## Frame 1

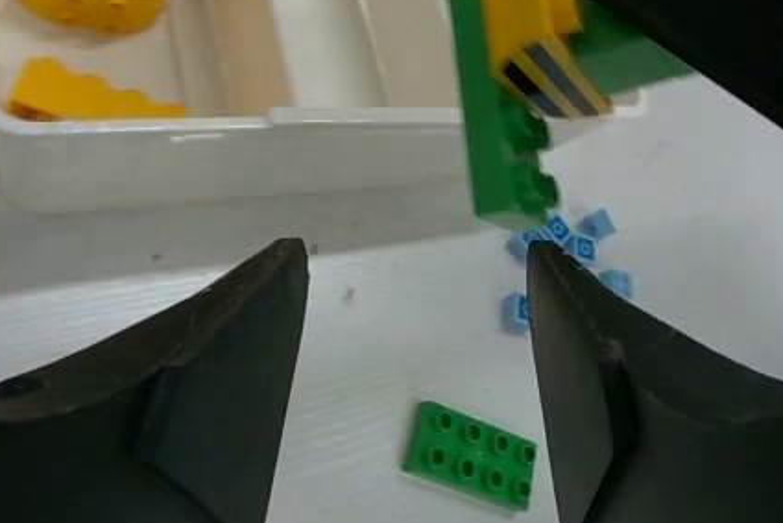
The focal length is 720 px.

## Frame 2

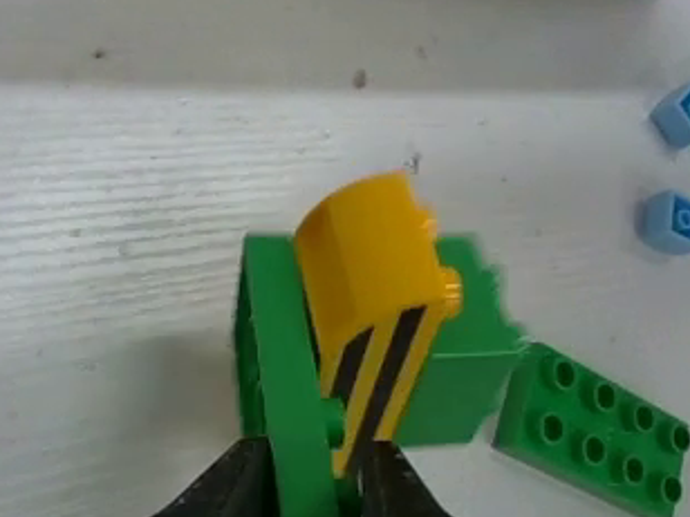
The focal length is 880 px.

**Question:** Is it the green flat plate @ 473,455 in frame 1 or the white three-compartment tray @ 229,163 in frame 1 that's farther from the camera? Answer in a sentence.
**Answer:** That would be the green flat plate.

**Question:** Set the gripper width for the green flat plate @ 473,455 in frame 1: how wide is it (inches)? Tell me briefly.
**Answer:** About 1.2 inches, judging by the image.

